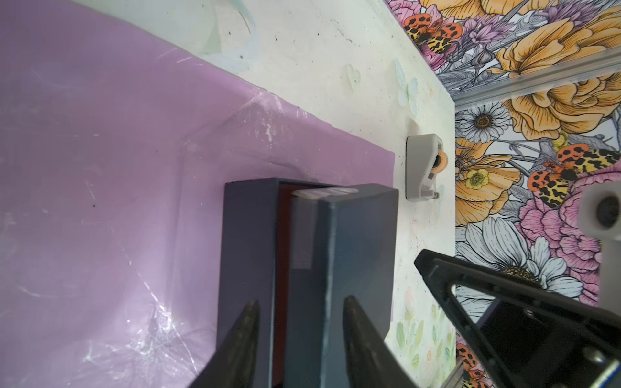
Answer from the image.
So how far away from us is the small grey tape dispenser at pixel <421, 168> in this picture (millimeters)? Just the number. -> 401
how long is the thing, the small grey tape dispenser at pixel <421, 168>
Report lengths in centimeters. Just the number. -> 11.5
